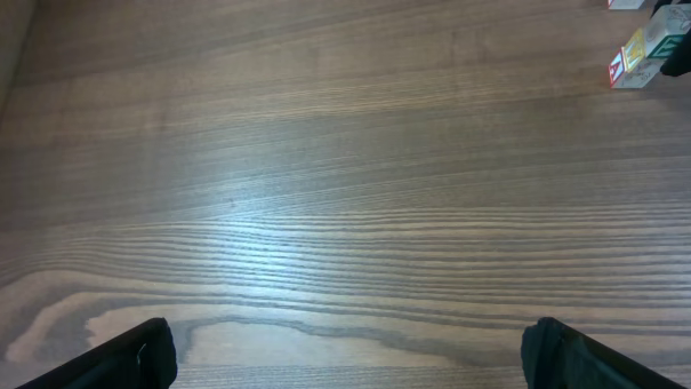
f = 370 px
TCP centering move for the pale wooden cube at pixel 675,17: 267 mm right and 79 mm up
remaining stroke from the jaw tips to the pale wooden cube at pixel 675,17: 275 mm
